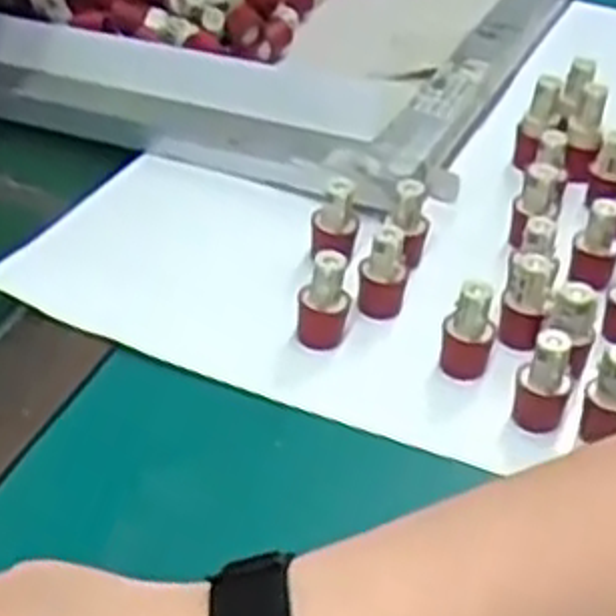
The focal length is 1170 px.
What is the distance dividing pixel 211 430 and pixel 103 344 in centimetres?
7.1

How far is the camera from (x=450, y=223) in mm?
615

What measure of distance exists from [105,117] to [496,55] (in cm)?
25.9

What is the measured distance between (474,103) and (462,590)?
0.422 metres

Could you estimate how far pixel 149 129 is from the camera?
64.9 centimetres

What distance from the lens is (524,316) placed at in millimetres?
528

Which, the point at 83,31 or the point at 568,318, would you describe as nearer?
the point at 568,318

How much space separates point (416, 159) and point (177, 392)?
0.197m

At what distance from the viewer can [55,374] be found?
1.650 feet

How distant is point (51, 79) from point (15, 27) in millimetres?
44

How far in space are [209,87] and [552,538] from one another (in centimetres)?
41.8

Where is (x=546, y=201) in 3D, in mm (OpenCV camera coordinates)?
(119, -53, 591)

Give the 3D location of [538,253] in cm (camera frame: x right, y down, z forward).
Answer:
(10.6, -2.5, 54.3)

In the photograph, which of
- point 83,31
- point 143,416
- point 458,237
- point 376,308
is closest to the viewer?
point 143,416

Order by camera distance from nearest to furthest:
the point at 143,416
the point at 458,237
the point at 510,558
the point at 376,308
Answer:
the point at 510,558 → the point at 143,416 → the point at 376,308 → the point at 458,237

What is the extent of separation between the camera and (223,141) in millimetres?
640

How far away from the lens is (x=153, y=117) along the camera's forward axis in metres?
0.654

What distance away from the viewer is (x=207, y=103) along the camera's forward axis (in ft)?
2.156

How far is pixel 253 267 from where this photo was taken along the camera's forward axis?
1.887ft

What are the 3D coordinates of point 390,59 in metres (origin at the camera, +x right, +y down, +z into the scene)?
(0.056, -0.168, 0.808)

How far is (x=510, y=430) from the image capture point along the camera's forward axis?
493 mm

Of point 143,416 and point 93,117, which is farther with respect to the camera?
point 93,117

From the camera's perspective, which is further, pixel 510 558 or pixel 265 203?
pixel 265 203
